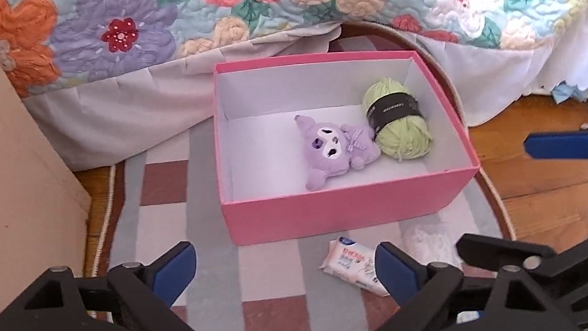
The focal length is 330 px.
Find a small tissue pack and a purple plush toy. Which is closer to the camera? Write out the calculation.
Small tissue pack: pixel (351, 262), depth ≈ 35.6 cm
Purple plush toy: pixel (335, 154), depth ≈ 42.0 cm
Comparison: 35.6 < 42.0
Answer: small tissue pack
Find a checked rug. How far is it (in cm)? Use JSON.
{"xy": [208, 215], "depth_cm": 41.1}
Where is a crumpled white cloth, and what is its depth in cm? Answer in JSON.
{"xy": [431, 242], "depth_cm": 36.6}
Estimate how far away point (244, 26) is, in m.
0.433
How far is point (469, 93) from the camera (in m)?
0.477
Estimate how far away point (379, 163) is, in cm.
44.8
